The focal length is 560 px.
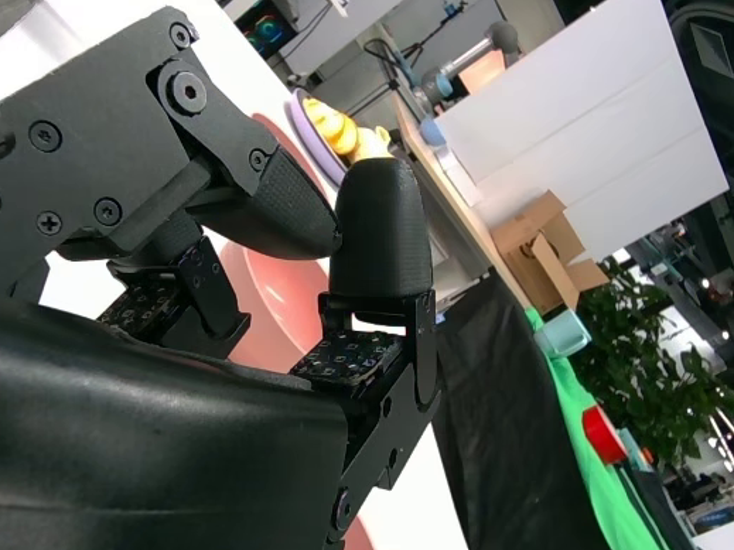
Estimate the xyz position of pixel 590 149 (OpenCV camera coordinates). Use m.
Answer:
(0.825, -0.466, 2.072)

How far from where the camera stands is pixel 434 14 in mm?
3738

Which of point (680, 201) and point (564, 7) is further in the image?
point (564, 7)

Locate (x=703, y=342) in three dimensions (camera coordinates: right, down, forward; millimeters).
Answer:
(2617, 528, 4336)

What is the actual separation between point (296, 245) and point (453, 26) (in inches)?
158.93

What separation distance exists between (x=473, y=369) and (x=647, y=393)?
2838mm

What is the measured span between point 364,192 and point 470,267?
1951 millimetres

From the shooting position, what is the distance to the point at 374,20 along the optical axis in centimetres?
301.7

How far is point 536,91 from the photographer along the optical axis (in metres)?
1.960

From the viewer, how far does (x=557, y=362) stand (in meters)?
1.115

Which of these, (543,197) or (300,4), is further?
(300,4)

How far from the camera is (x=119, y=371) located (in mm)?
62

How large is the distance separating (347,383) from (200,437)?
53 millimetres

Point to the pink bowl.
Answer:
(273, 323)

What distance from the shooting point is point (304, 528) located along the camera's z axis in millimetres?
84

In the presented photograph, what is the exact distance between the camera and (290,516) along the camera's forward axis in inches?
3.18

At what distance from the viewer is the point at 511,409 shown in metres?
0.994
